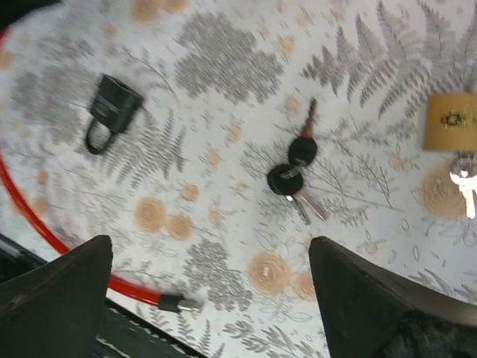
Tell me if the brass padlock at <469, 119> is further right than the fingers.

Yes

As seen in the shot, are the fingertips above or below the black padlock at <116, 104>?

Below

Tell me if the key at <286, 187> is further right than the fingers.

Yes

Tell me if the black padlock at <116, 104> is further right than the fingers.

No

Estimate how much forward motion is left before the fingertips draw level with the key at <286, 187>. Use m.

Approx. 0.146 metres

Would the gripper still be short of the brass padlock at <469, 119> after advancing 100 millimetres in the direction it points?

Yes

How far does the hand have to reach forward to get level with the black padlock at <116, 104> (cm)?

Approx. 26.1 centimetres

